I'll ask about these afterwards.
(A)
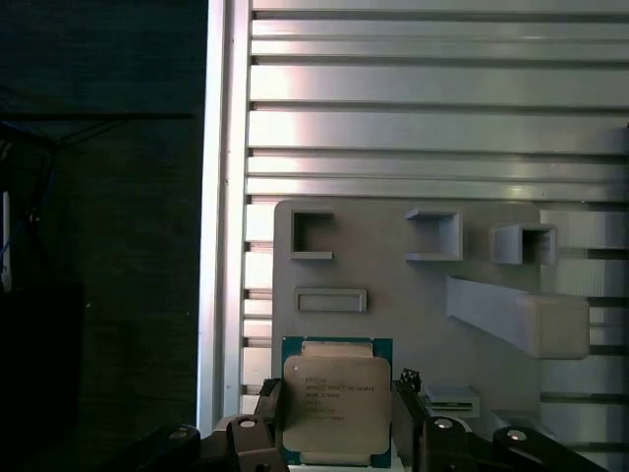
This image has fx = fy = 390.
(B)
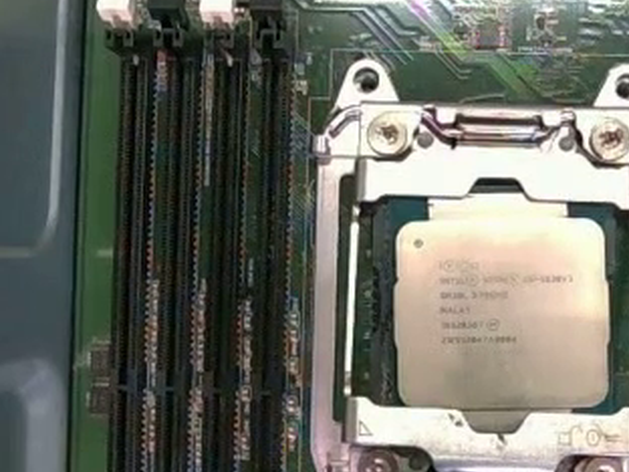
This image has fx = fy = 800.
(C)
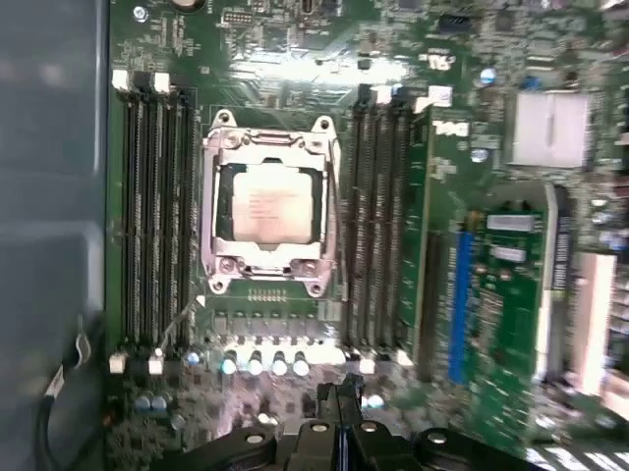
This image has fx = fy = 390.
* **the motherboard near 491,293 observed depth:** 20.0 centimeters.
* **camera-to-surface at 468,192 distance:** 23.2 centimeters.
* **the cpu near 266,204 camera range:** 21.5 centimeters.
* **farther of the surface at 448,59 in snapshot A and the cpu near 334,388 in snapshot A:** The surface at 448,59 in snapshot A.
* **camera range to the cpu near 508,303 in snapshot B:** 16.0 centimeters.
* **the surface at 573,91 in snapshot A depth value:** 32.4 centimeters.
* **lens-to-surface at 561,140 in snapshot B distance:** 16.3 centimeters.
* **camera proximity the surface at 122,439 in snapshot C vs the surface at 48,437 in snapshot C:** The surface at 48,437 in snapshot C.
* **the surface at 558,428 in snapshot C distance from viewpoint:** 25.0 centimeters.
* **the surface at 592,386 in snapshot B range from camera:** 15.9 centimeters.
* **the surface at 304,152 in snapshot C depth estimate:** 21.7 centimeters.
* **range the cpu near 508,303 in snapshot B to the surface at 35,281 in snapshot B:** 9.7 centimeters.
